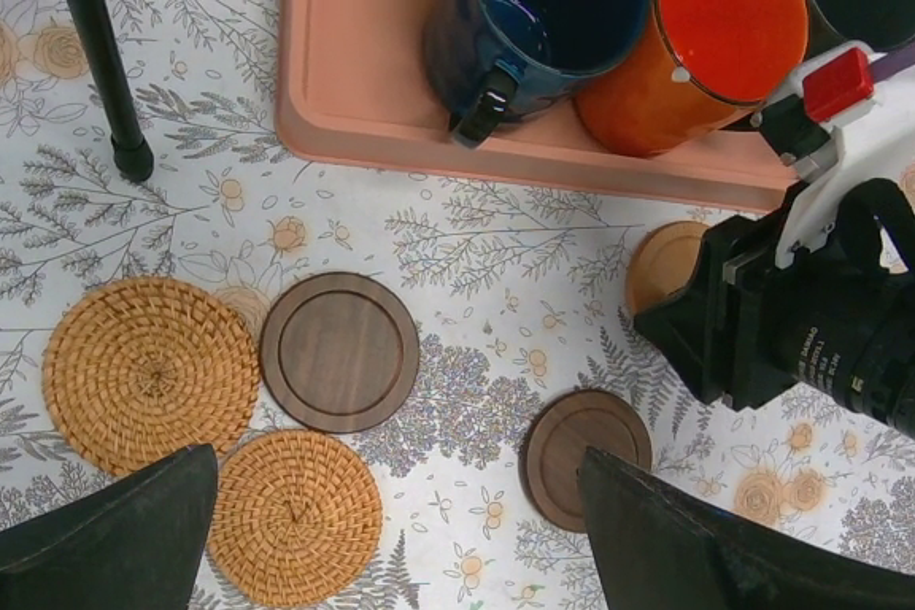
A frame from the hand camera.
TCP approach offset of the dark brown coaster located at column 340, row 342 - 159 mm.
range to the pink tray located at column 358, row 104 - 339 mm.
the woven coaster located at column 150, row 369 along-axis offset from the fingertips - 131 mm.
required lateral move for the dark brown coaster located at column 340, row 342 - Left.
